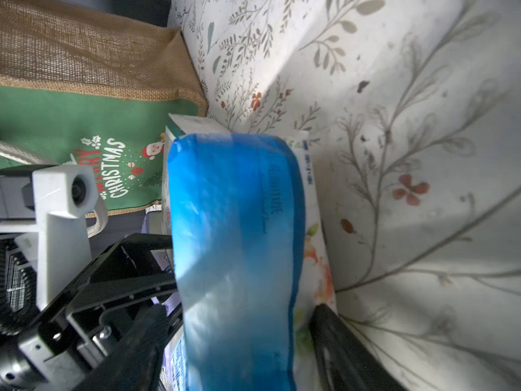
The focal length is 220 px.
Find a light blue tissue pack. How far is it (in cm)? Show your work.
Position in the image: (234, 177)
Edges: (174, 263), (302, 260)
Size in the image = sqrt((302 - 174)**2 + (263 - 260)**2) = 128 px
Actual size ~ 4.8 cm
Distance from the camera = focal length * actual size / size in the image = 220 * 4.8 / 128 = 8.2 cm
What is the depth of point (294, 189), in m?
0.084
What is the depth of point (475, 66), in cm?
7.2
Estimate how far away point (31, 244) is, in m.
0.134
